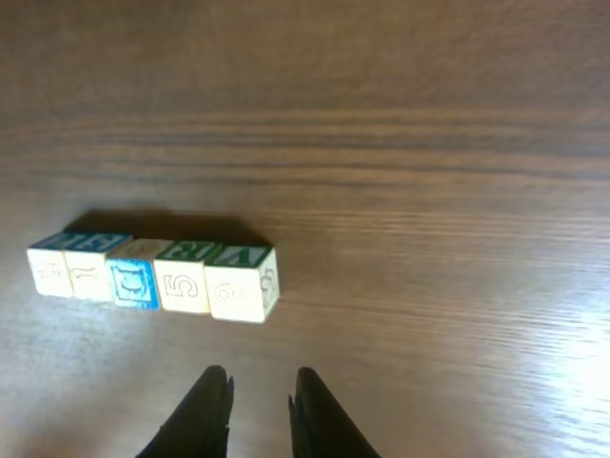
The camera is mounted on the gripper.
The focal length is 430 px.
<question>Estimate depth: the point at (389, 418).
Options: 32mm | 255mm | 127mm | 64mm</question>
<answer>255mm</answer>
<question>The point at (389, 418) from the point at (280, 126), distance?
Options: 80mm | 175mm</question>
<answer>175mm</answer>
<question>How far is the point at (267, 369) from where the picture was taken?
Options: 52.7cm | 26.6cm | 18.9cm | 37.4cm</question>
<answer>26.6cm</answer>
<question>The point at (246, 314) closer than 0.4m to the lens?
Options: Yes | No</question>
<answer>Yes</answer>
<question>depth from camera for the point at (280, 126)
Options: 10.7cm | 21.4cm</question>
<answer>21.4cm</answer>
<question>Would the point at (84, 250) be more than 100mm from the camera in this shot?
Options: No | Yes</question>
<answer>Yes</answer>
